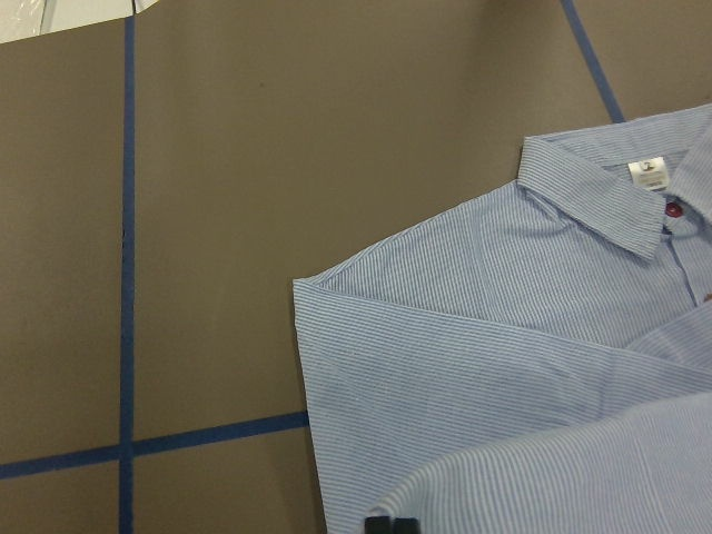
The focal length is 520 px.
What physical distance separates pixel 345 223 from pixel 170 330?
151mm

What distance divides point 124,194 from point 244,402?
20.3 centimetres

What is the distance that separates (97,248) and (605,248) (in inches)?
15.06

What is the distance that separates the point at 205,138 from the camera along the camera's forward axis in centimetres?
43.6

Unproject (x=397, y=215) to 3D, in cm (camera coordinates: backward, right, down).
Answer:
(-39.2, 3.1, -4.2)

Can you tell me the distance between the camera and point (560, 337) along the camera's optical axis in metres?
0.35

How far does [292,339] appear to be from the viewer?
36.5 centimetres

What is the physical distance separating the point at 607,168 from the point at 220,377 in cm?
32.1

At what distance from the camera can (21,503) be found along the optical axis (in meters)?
0.34

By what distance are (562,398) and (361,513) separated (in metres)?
0.15

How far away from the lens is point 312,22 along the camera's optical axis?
1.543 ft

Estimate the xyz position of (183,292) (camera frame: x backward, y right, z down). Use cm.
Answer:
(-38.7, -13.0, 1.6)

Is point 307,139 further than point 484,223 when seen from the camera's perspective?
Yes

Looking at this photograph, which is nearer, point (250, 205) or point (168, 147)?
point (250, 205)

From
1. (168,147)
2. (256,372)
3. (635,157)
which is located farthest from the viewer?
(168,147)

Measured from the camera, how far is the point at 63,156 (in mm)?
444

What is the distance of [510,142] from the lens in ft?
1.33

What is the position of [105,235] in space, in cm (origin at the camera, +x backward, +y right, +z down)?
(-41.2, -20.0, -2.8)

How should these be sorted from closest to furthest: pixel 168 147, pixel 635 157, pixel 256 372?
pixel 256 372, pixel 635 157, pixel 168 147

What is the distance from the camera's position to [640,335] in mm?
341

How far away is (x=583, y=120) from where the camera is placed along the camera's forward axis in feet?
1.33

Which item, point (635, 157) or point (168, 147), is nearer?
point (635, 157)

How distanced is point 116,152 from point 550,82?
1.202ft
